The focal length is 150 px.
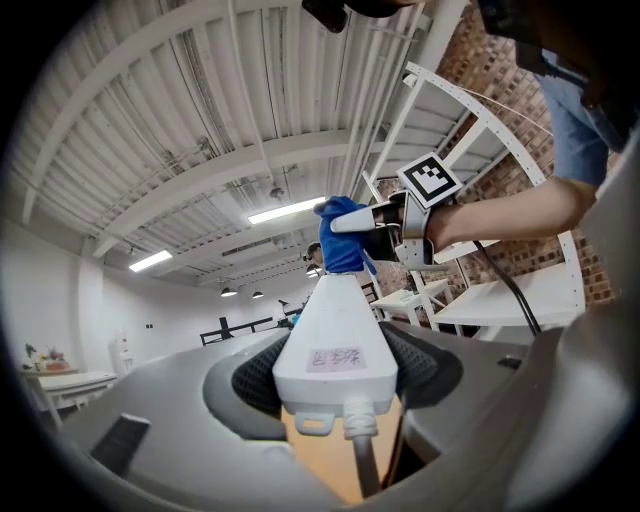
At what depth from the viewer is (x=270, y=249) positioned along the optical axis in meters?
3.508

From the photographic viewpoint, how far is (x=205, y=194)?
1.756 meters

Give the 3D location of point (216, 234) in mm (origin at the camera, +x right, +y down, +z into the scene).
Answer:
(-2279, -386, 2633)

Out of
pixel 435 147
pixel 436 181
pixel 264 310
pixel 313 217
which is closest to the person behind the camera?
pixel 436 181

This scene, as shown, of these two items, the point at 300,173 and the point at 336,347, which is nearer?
the point at 336,347

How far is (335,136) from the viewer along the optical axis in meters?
1.568

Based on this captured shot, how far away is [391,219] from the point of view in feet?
0.625

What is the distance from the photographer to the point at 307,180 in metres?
2.299

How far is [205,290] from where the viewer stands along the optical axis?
3.756 metres

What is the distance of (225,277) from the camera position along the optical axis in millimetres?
4086

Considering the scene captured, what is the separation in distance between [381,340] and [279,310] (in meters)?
2.266

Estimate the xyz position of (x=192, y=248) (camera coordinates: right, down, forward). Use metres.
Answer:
(-2.984, -0.109, 2.638)

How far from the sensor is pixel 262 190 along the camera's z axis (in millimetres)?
2172

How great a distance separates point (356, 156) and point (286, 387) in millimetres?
2417

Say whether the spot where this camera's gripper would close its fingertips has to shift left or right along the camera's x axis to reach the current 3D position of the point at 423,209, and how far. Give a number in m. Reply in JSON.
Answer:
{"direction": "right", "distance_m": 0.104}

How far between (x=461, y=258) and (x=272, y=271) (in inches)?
174.69

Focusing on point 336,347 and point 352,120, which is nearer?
point 336,347

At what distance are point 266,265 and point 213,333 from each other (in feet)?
7.734

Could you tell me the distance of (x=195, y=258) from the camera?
8.594ft

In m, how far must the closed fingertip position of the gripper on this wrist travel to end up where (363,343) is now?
0.040

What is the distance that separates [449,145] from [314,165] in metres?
1.730

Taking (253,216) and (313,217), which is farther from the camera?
(313,217)

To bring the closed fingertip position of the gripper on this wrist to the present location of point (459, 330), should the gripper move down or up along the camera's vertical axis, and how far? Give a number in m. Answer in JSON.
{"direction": "down", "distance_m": 0.709}

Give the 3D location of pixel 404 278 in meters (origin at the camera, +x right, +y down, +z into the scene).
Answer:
(1.255, 0.418, 2.346)

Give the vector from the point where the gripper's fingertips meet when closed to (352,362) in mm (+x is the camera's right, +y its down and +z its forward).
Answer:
(2, -5, -52)

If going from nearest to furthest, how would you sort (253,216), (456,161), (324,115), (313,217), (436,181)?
(436,181), (456,161), (324,115), (253,216), (313,217)

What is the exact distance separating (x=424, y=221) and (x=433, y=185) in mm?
48
